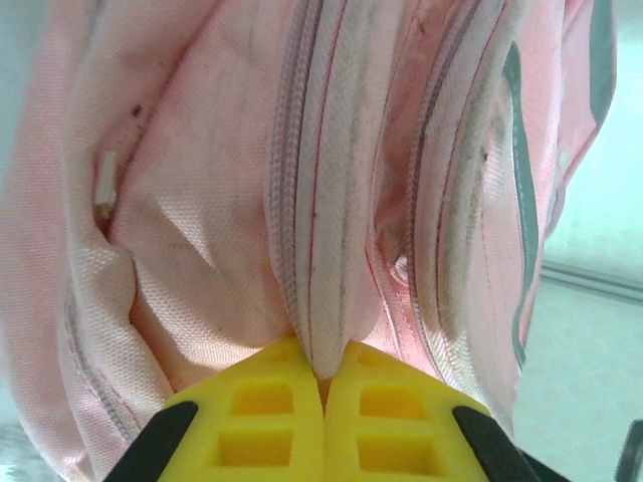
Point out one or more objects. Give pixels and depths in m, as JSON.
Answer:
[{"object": "student bag", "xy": [190, 211], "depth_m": 0.087}]

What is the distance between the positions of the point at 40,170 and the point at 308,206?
77 mm

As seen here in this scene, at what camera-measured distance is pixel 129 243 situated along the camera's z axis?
93mm

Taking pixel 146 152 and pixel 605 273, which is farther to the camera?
pixel 605 273

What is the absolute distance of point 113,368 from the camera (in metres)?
0.09

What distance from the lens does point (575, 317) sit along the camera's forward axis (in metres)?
0.76

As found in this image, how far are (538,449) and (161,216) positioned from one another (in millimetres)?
793

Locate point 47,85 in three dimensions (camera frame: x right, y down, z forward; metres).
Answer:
(-0.069, -0.039, 0.098)

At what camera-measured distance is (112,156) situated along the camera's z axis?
0.305 feet

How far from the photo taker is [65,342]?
0.10 metres

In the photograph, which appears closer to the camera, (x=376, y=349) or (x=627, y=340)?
(x=376, y=349)

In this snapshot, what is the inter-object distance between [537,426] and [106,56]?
32.37 inches

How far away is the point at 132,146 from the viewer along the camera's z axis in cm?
9.5

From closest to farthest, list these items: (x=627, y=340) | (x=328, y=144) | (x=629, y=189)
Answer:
(x=328, y=144) → (x=629, y=189) → (x=627, y=340)

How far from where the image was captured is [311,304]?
0.256ft

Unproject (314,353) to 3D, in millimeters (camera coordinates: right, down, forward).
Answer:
(-1, 24, 82)

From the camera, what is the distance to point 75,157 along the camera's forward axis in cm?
9.0

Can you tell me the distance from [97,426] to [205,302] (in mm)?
48
